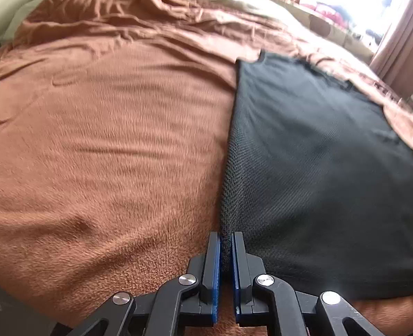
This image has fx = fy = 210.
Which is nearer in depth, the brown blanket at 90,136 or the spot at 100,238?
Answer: The spot at 100,238.
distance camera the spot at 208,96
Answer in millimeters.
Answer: Around 245 millimetres.
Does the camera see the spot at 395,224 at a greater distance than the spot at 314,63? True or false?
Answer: False.
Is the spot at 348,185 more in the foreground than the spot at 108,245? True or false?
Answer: False.
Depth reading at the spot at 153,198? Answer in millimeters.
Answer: Around 137 millimetres.
